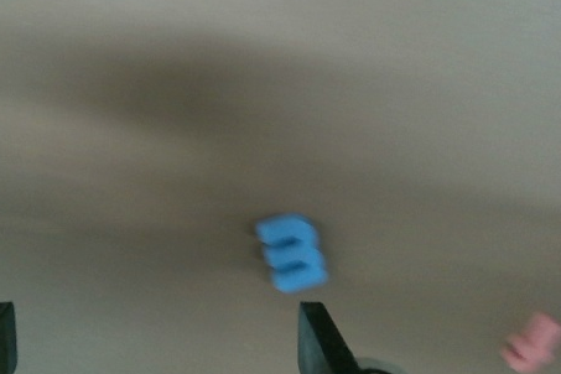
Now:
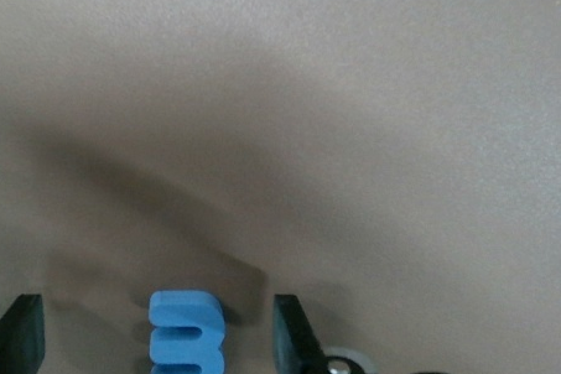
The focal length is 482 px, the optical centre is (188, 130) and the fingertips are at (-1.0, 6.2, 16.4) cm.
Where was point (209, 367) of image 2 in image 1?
[313, 262]
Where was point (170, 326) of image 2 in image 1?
[277, 243]
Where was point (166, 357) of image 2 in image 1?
[281, 262]
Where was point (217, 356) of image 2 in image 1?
[316, 253]
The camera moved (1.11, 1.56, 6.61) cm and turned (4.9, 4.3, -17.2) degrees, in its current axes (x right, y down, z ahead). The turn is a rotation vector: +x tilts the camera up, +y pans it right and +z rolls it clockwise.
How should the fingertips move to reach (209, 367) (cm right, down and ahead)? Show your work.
Same point in image 1: (313, 262)
Lens distortion: small
Without the rotation = (313, 262) rotated by (-4.9, -4.3, 17.2) degrees = (228, 331)
Disparity in y = 331 - 367 = -36 px
Pixels from centre = 331 - 130 = 201 px
Depth = (focal length · move down - pixels from centre · move ahead) / disparity = (482 · 1.56 - 201 · 6.61) / (-36) = (751.92 - 1328.61) / (-36) = -576.69 / (-36) = 16.0 cm
Right of the camera = (x - centre x) · depth / focal length = (209 - 188) · 16.0 / 482 = 0.7 cm
Down from the camera = (y - centre y) · depth / focal length = (367 - 130) · 16.0 / 482 = 7.9 cm
From the fingertips = (right, down, depth) - fingertips = (0.7, 7.9, 16.0) - (-1.0, 6.2, 16.4) = (1.7, 1.7, -0.4) cm
Between the fingers? maybe
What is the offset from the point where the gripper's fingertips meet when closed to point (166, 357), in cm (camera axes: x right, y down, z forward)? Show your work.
Same point in image 1: (281, 262)
Lens distortion: small
Without the rotation = (281, 262) rotated by (-4.9, -4.3, 17.2) degrees = (197, 322)
Disparity in y = 322 - 357 = -35 px
Pixels from centre = 322 - 130 = 192 px
Depth = (focal length · move down - pixels from centre · move ahead) / disparity = (482 · 1.56 - 192 · 6.61) / (-35) = (751.92 - 1269.12) / (-35) = -517.2 / (-35) = 14.8 cm
Right of the camera = (x - centre x) · depth / focal length = (166 - 188) · 14.8 / 482 = -0.7 cm
Down from the camera = (y - centre y) · depth / focal length = (357 - 130) · 14.8 / 482 = 7.0 cm
From the fingertips = (right, down, depth) - fingertips = (-0.7, 7.0, 14.8) - (-1.0, 6.2, 16.4) = (0.3, 0.8, -1.6) cm
Between the fingers? yes
